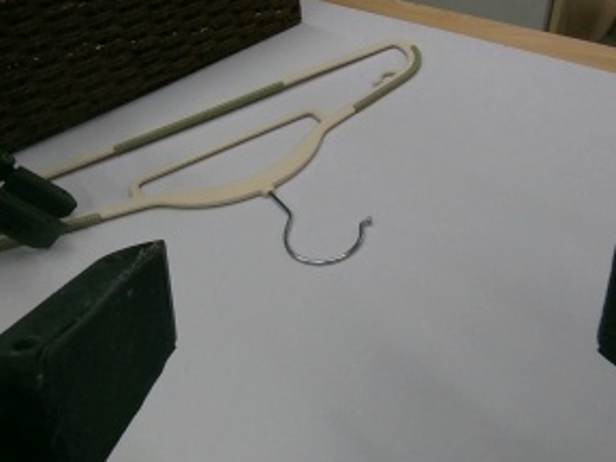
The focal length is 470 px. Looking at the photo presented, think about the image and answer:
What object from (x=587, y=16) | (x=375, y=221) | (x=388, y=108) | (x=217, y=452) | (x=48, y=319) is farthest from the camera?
(x=587, y=16)

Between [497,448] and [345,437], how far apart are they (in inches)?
2.38

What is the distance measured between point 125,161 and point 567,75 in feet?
1.180

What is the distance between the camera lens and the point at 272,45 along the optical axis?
480mm

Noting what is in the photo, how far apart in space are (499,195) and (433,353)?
12.0 cm

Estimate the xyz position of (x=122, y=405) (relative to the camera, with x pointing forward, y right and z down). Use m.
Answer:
(0.077, -0.030, 0.028)

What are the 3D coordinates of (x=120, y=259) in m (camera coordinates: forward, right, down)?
(0.084, -0.033, 0.005)

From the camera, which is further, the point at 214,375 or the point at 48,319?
the point at 214,375

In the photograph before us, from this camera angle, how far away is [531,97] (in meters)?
0.349

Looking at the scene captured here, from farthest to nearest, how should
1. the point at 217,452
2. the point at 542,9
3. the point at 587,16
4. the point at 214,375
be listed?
1. the point at 587,16
2. the point at 542,9
3. the point at 214,375
4. the point at 217,452

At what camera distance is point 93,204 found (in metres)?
0.325

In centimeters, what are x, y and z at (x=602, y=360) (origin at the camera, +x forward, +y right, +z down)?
(19.5, 13.0, 5.7)

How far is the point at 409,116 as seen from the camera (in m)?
0.352

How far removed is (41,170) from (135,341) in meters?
0.339

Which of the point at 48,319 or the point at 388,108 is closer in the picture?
the point at 48,319

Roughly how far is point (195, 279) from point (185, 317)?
0.083 ft

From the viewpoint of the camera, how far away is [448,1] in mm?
1472

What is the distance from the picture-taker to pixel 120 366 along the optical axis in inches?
3.00

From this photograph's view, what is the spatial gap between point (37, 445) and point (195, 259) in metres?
0.214

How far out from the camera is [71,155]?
37.5cm

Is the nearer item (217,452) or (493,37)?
(217,452)

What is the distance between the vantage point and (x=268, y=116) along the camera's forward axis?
379 mm

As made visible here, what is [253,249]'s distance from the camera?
275 mm
